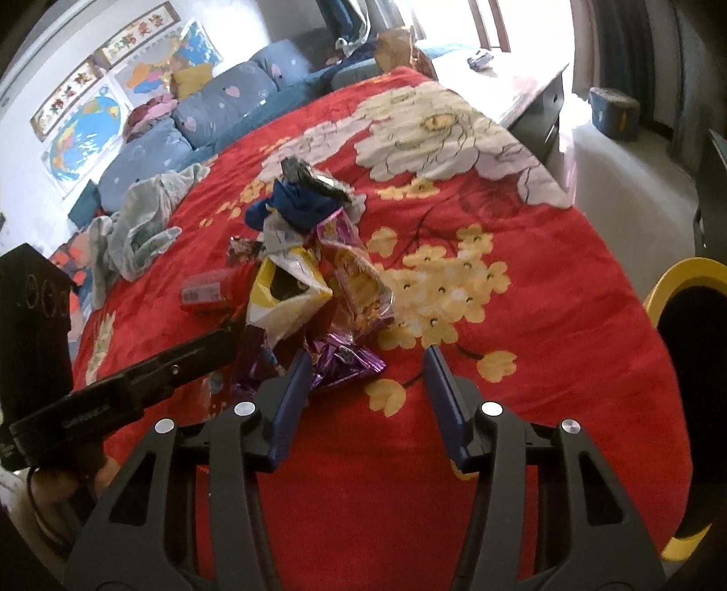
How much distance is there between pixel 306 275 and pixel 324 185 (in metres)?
0.08

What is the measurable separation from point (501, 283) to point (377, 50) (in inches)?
40.17

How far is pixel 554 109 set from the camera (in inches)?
31.72

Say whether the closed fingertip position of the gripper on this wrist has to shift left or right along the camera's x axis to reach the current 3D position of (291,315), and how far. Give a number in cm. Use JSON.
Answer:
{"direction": "left", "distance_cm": 3.6}

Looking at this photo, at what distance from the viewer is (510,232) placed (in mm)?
143

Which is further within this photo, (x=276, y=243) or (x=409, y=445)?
(x=276, y=243)

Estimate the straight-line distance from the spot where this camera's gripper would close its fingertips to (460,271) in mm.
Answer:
69

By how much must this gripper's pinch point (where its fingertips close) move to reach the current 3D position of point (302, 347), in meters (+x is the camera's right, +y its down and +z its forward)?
(-0.032, -0.007, 0.009)

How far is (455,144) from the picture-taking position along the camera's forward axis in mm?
207

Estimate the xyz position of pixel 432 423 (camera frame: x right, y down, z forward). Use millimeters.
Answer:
(28, 54, 103)

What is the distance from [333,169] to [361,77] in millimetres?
1725

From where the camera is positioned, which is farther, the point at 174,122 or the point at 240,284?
the point at 174,122

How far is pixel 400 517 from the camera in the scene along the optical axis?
8.2cm

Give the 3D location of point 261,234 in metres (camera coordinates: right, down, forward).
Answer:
(-0.091, -0.049, 0.238)

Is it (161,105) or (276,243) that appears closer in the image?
(276,243)

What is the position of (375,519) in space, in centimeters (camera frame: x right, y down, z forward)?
(0.5, 9.2, 8.5)

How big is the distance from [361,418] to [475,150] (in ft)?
0.67

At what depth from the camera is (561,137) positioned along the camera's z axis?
103.6 centimetres

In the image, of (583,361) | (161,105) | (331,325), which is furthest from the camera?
(161,105)

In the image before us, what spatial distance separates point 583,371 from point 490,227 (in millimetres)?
97

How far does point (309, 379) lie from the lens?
10.8cm

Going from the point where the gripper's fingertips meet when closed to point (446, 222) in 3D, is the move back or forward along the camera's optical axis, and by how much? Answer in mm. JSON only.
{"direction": "forward", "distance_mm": 35}

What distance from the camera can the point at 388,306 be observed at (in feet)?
0.43

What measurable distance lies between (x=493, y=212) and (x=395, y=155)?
11.6 centimetres

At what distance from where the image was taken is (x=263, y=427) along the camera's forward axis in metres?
0.07

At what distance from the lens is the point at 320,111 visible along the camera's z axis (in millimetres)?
443

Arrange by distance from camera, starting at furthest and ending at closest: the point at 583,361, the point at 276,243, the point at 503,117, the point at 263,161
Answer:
1. the point at 503,117
2. the point at 263,161
3. the point at 276,243
4. the point at 583,361
